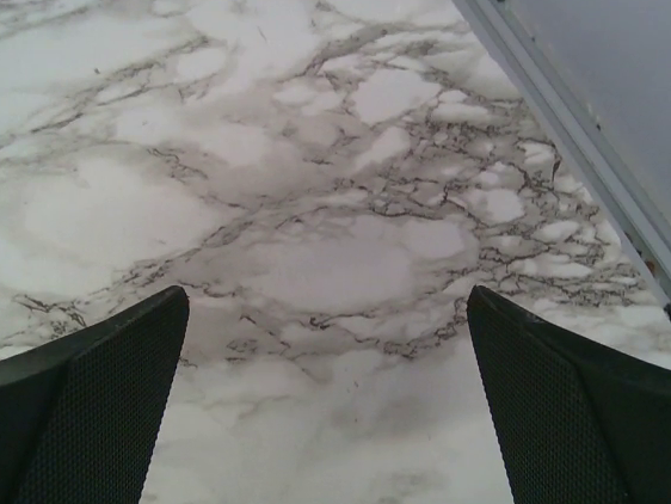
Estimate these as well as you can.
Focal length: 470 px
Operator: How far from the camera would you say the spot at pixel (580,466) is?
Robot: 3 in.
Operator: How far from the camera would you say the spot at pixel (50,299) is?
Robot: 9 in.
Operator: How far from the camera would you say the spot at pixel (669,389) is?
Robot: 3 in.
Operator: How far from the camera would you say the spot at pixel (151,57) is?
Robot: 12 in.
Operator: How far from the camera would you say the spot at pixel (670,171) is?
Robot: 11 in.
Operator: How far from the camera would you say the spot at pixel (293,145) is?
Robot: 11 in.
